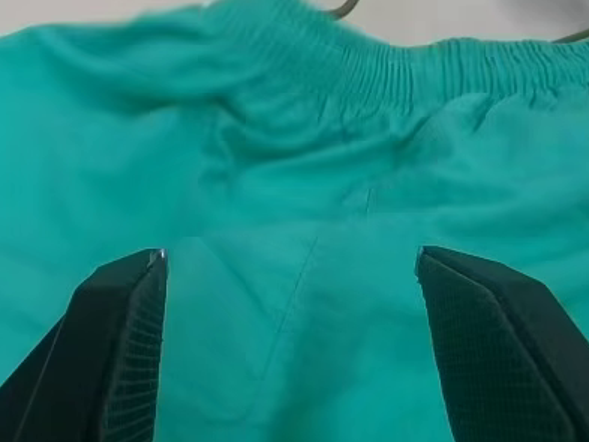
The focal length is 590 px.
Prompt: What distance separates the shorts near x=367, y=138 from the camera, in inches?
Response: 8.4

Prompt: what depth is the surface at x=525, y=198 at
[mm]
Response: 189

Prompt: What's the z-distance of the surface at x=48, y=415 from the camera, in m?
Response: 0.060

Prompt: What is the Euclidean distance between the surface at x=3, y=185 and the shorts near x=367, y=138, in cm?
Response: 13.3

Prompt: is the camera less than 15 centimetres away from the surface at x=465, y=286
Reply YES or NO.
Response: YES.

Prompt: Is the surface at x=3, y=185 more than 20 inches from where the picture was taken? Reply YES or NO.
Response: NO.

